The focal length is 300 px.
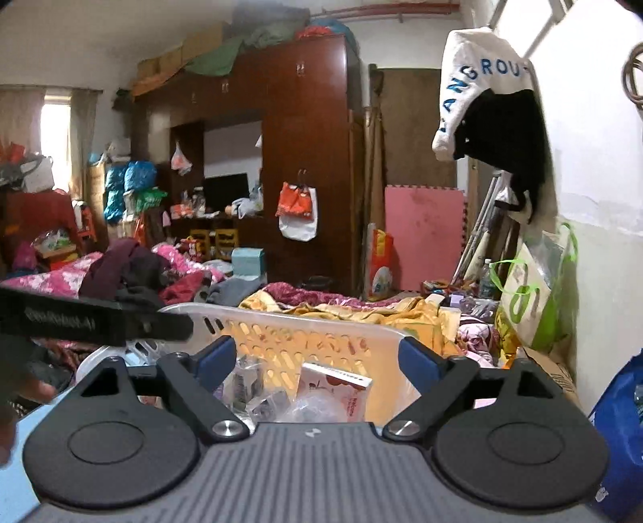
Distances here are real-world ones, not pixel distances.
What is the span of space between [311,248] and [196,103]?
1893 mm

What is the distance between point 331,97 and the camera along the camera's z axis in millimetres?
2126

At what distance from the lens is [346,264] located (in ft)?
8.039

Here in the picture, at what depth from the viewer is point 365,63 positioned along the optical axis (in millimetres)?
2426

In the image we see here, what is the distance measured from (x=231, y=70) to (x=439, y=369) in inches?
120.04

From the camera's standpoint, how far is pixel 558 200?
0.803 m

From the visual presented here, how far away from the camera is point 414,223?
101.23 inches

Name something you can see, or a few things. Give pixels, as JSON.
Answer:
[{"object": "crumpled clear bag", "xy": [318, 406]}]

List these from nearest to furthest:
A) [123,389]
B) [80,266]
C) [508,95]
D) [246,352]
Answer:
[123,389] → [246,352] → [508,95] → [80,266]

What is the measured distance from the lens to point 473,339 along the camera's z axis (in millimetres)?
852

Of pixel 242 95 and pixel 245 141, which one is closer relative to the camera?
pixel 242 95

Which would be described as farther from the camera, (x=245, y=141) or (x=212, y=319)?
(x=245, y=141)

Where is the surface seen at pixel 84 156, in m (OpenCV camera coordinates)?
(-2.851, -1.370, 2.627)

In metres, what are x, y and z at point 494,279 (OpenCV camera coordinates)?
(0.495, 0.031, 0.744)

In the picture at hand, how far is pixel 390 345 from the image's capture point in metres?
0.290

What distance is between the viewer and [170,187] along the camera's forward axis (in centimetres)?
287.7

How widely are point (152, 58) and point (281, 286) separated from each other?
350.6 cm

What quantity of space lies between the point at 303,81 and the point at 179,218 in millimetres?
1866
